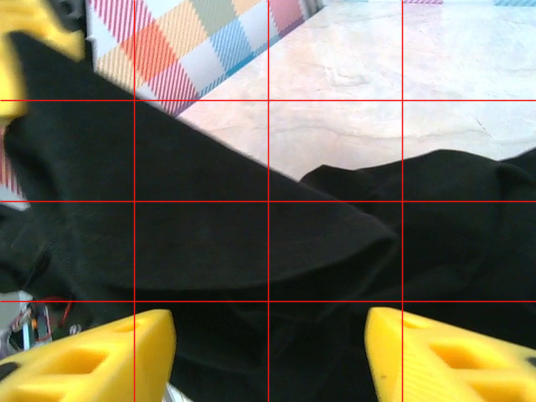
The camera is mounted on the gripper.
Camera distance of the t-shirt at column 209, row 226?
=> About 109 mm
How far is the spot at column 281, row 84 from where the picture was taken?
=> About 625 mm
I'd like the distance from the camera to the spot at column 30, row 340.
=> About 436 mm
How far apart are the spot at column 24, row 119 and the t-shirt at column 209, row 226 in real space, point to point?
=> About 68 mm
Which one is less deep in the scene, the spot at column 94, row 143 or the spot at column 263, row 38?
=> The spot at column 94, row 143
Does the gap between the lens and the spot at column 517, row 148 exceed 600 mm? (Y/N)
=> N
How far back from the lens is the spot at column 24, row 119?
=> About 103 mm
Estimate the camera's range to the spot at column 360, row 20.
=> About 673 mm
